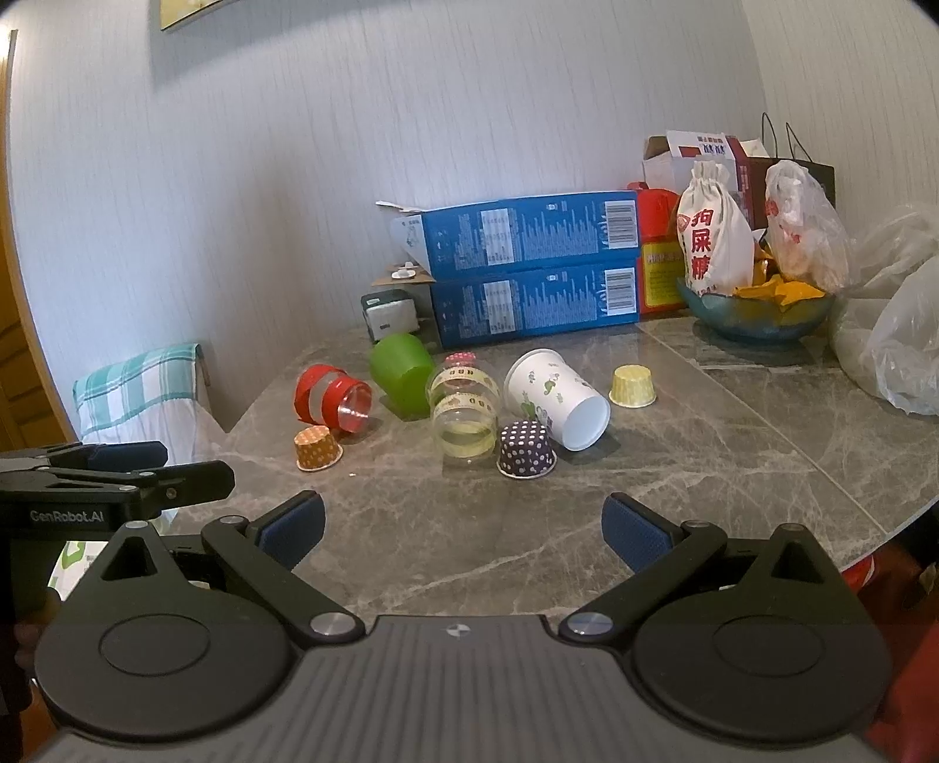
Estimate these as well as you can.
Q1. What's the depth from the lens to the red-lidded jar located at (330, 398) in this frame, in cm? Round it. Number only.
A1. 42

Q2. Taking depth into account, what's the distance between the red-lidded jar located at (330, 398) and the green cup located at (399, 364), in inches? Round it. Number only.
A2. 3

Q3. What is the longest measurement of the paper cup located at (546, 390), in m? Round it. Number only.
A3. 0.10

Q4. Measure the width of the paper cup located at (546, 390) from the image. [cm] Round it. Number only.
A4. 5

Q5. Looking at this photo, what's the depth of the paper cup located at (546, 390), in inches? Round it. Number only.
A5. 14

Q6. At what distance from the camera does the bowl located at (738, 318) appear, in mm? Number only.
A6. 443

